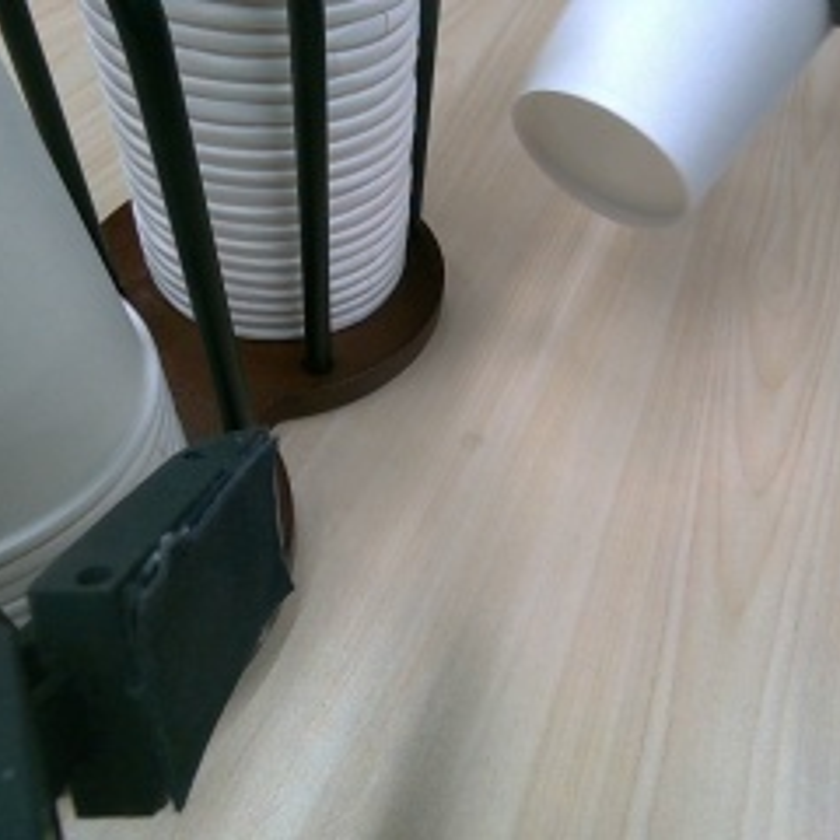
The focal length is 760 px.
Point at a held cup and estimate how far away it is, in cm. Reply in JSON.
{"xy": [670, 89], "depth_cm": 17.5}
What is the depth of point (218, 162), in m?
0.17
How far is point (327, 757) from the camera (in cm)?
15.4
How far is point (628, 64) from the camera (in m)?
0.17
